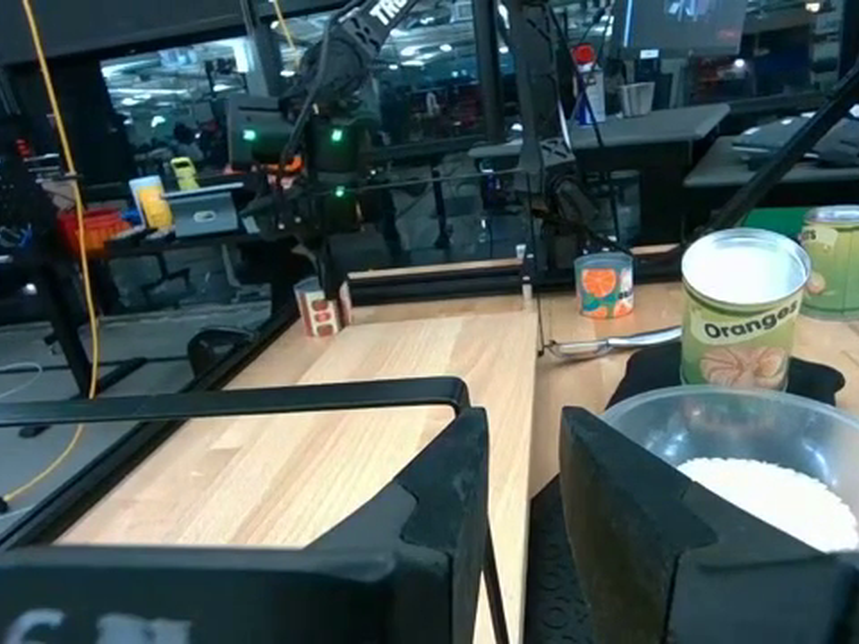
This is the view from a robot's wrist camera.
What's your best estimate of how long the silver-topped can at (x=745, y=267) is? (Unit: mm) 95 millimeters
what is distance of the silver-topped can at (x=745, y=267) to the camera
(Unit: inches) 13.1 inches
